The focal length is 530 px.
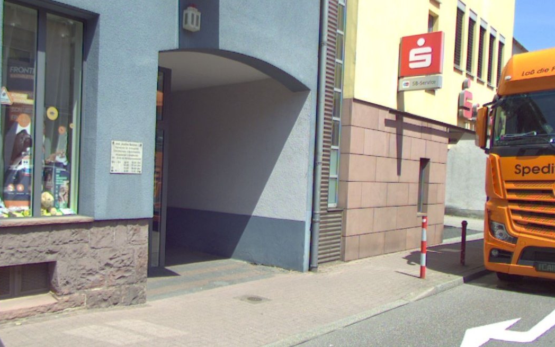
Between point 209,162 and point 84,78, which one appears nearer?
point 84,78

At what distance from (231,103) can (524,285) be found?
5.70 m

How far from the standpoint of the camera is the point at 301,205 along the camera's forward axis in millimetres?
8952

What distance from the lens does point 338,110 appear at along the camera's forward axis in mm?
10309

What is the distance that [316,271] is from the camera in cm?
891

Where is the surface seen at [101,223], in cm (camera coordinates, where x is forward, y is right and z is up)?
(552, -192, -53)

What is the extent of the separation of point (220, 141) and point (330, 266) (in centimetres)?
301

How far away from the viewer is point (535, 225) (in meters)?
8.80

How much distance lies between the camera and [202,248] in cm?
1018

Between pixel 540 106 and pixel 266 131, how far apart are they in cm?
516

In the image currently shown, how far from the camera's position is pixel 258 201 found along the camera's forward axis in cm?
947

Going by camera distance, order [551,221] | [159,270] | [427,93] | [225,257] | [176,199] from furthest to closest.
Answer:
[427,93], [176,199], [225,257], [551,221], [159,270]

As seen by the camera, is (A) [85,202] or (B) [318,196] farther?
(B) [318,196]

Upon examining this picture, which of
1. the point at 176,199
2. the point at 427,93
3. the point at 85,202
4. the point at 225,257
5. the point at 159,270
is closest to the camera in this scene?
the point at 85,202

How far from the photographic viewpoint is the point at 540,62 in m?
9.16

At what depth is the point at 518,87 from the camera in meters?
9.31

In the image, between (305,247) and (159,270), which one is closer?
(159,270)

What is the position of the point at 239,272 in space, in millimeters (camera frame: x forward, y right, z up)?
(8307, -615, -1511)

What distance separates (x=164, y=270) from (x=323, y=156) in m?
3.27

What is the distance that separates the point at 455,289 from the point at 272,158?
139 inches

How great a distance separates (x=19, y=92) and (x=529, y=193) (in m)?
7.59

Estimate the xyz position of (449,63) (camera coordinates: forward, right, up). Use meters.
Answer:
(14.10, 4.19, 2.62)

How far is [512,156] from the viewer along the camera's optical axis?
357 inches
